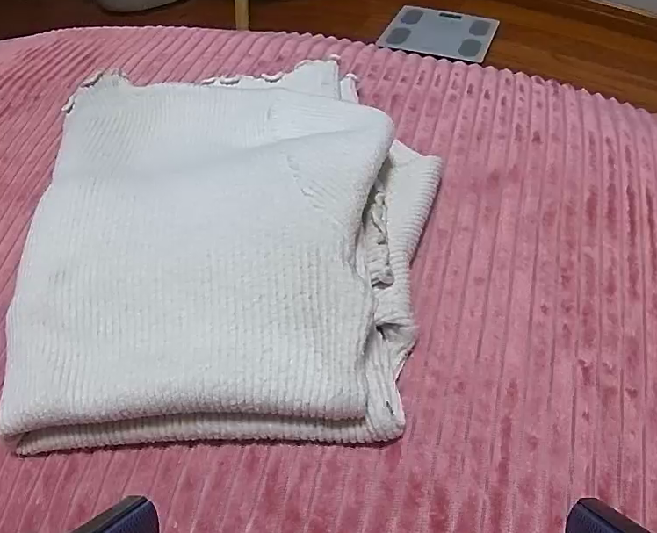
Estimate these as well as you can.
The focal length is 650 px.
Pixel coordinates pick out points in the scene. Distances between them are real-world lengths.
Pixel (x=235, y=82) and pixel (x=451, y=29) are 50 inches apart.
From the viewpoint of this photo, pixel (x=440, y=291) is 14 inches away.
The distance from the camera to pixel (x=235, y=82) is 18 inches.
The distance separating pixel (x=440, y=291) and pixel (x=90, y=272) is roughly 7 inches.
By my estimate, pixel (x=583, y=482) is 10 inches from the camera.
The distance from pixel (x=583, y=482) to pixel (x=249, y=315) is 7 inches.
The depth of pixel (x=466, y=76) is 19 inches.
